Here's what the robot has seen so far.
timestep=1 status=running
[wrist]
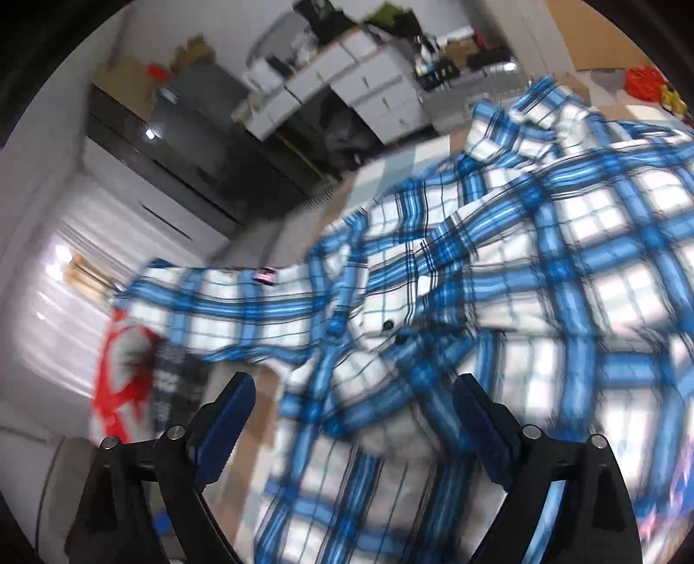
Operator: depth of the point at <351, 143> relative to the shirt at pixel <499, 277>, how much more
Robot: Around 1226 millimetres
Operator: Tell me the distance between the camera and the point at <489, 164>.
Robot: Around 226 millimetres
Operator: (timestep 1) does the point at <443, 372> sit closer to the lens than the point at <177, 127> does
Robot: Yes
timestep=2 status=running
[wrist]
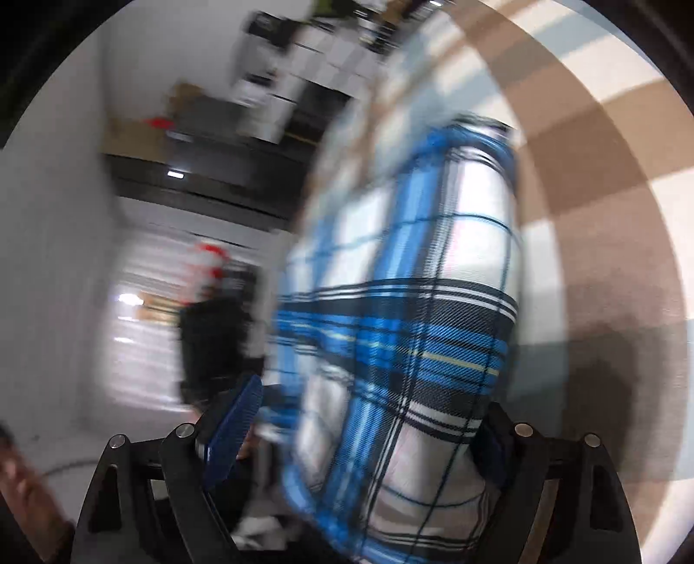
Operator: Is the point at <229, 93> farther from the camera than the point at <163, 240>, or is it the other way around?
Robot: The point at <163, 240>
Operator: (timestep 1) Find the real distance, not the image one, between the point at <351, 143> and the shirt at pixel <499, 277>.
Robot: Around 1525 millimetres
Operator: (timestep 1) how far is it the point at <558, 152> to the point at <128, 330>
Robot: Around 540 millimetres
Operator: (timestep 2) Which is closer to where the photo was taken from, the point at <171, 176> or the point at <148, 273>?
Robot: The point at <171, 176>
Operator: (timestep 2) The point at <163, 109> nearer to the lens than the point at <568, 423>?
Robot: No
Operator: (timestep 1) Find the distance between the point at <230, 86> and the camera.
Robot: Around 1222 millimetres
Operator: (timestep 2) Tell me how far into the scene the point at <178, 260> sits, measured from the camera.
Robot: Around 2654 millimetres
